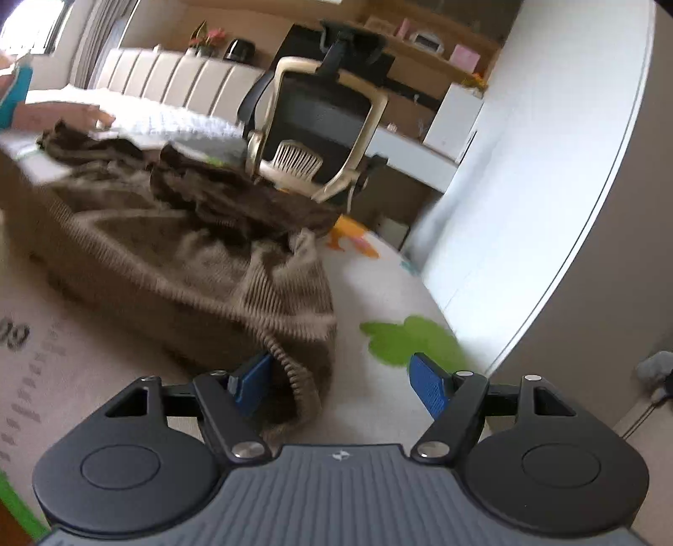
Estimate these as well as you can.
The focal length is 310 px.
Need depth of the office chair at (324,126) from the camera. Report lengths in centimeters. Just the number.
111.2
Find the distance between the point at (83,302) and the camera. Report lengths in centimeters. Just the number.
16.0
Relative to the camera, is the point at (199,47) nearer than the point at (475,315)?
No.
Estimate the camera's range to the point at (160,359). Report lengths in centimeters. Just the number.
16.2
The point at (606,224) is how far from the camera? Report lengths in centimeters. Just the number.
45.5
